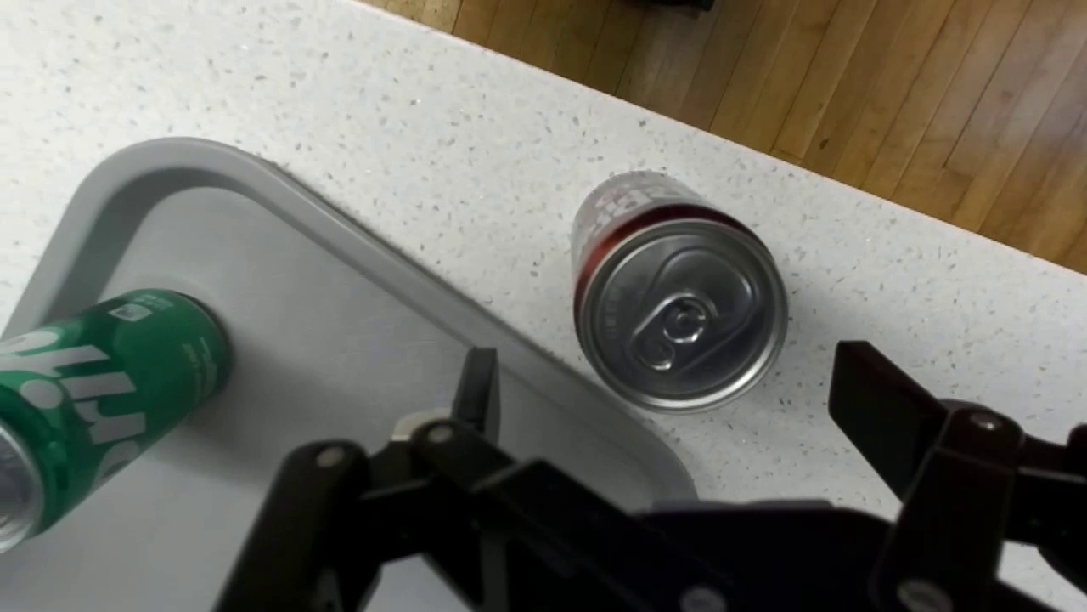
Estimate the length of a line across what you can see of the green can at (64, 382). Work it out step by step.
Physical span ≈ 5.4 cm
Edge pixels: (25, 333), (128, 462)
Apparent span = sqrt((128 - 25)^2 + (462 - 333)^2) = 165 px
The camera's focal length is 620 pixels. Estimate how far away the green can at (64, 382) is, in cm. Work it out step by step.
Distance = focal length * physical span / apparent span = 620 * 5.4 / 165 = 20.3 cm
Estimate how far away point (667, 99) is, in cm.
107.7
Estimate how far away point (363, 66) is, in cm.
24.4
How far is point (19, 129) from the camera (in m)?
0.253
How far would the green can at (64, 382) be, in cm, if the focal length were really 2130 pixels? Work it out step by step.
Distance = focal length * physical span / apparent span = 2130 * 5.4 / 165 = 69.7 cm
